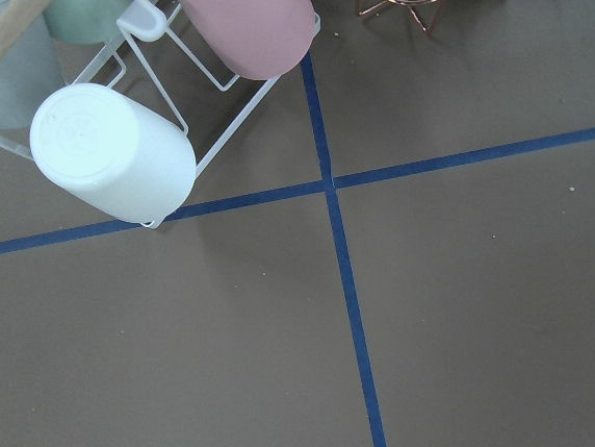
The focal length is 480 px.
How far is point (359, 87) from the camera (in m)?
0.411
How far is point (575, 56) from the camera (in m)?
0.408
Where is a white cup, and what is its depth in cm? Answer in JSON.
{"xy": [100, 145], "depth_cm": 24.6}
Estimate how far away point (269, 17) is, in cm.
29.8
